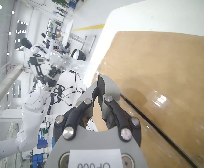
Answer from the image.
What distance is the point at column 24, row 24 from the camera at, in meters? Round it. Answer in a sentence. Its depth is about 4.8 m.
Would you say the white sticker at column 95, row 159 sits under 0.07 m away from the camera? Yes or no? Yes
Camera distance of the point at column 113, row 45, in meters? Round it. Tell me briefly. Estimated at 0.2 m.
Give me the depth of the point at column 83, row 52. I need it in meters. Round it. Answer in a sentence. It's 2.4 m away.
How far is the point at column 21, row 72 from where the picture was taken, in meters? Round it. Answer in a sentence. The camera is 5.8 m from the point at column 21, row 72.
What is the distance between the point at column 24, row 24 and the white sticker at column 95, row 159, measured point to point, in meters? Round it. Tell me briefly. Just about 8.1 m.
